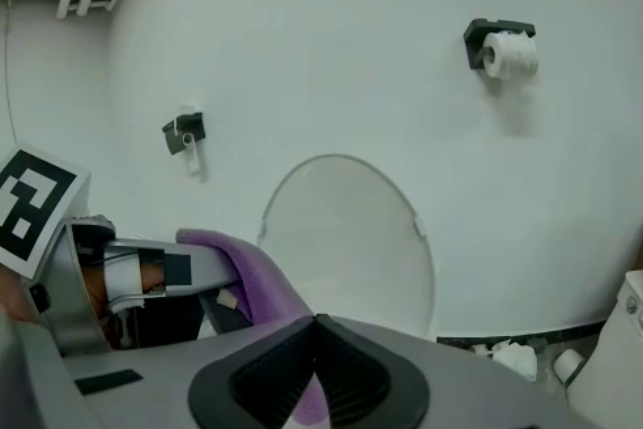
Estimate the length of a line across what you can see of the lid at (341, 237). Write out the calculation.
Real size ≈ 31.2 cm
Edge pixels: (262, 220), (432, 257)
Size in pixels = √((432 − 262)² + (257 − 220)²) = 174 px
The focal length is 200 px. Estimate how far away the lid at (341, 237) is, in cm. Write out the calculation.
Depth = focal length × real size / size in pixels = 200 × 31.2 / 174 = 35.9 cm
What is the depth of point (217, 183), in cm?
79.3
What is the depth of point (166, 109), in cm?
76.1
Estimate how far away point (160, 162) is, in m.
0.913
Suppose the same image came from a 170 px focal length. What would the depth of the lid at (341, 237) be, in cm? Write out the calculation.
Depth = focal length × real size / size in pixels = 170 × 31.2 / 174 = 30.5 cm
